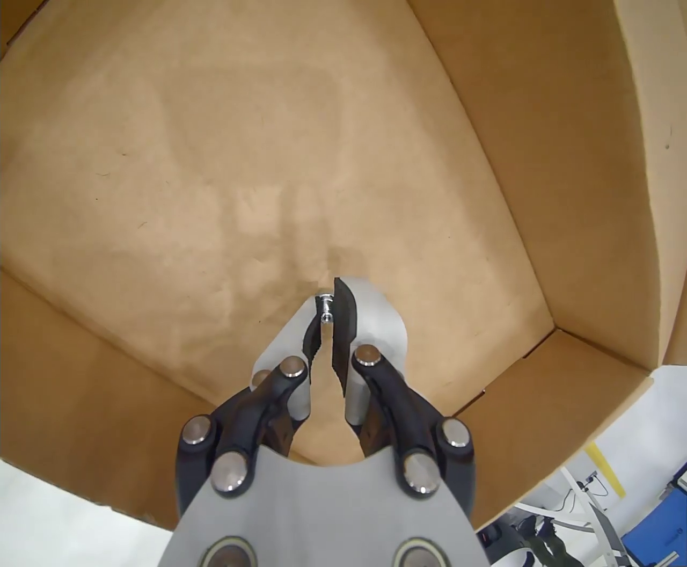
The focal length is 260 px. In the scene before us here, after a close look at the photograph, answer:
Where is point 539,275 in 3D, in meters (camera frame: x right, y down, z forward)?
(0.137, -0.002, 0.168)

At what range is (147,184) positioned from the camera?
4.28 inches

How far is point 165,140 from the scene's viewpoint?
0.343 feet

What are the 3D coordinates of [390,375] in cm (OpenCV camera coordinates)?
(1.6, 3.0, 7.9)

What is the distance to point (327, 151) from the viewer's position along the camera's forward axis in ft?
0.38

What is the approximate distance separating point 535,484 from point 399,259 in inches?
6.03

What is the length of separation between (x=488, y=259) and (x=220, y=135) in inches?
6.39

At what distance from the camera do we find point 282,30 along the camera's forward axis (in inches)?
3.88

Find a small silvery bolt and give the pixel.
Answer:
(325, 312)

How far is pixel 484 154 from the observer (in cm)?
13.5

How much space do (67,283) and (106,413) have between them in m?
0.06

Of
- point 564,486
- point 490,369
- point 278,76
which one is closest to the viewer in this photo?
point 278,76

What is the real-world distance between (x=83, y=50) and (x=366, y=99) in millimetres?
113

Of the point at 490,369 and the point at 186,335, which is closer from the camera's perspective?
the point at 186,335

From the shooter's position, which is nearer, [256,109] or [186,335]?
[256,109]

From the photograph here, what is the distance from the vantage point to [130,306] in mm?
124

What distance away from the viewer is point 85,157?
0.328ft

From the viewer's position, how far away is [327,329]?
15.2 cm
